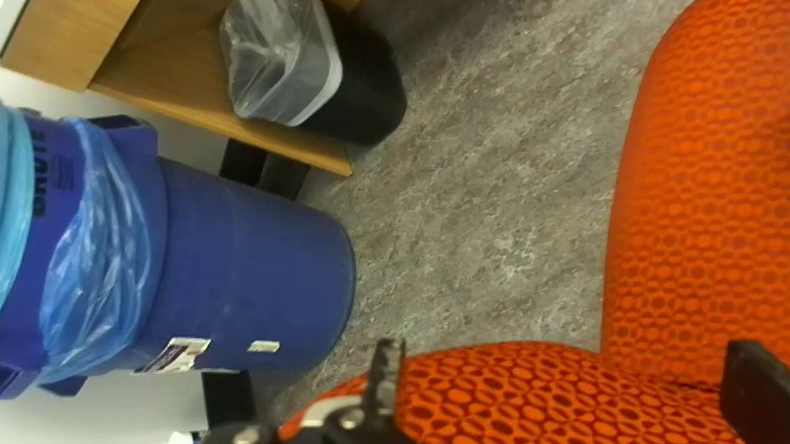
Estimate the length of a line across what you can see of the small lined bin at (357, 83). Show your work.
True size ≈ 43.8 cm
Edges: (220, 37), (400, 78)
Size in pixels = √((400 - 220)² + (78 - 37)²) = 185 px
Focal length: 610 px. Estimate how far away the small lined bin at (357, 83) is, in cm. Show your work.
Depth = focal length × true size / size in pixels = 610 × 43.8 / 185 = 144.4 cm
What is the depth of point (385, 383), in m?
0.13
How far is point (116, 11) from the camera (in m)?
1.05
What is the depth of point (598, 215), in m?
1.19
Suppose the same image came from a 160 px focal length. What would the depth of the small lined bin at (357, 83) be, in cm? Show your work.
Depth = focal length × true size / size in pixels = 160 × 43.8 / 185 = 37.9 cm
